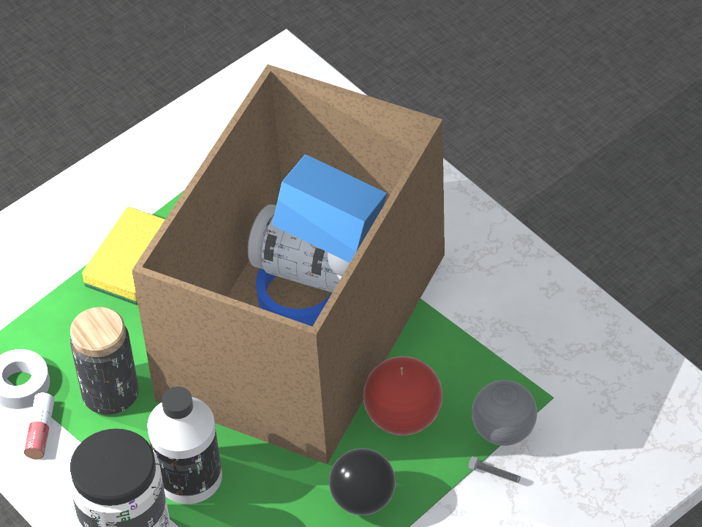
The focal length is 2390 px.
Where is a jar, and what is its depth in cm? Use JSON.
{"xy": [118, 481], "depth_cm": 227.5}
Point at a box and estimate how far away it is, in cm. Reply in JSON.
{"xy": [327, 207], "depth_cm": 239.5}
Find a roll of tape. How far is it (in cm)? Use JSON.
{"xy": [28, 389], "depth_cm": 250.0}
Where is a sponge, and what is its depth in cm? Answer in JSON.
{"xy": [121, 255], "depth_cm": 260.2}
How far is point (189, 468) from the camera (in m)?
2.376
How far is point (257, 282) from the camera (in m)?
2.567
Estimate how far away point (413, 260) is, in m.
2.507
